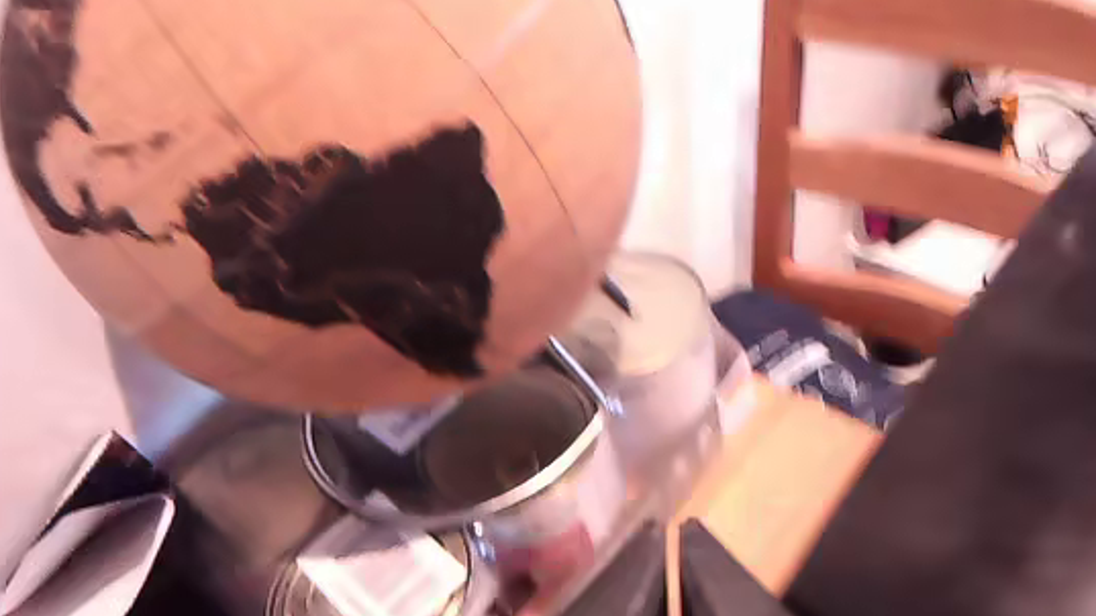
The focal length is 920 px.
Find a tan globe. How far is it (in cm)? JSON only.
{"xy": [319, 111], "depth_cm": 27.2}
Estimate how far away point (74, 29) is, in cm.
27.6
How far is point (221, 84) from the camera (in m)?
0.269
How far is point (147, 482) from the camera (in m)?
0.391
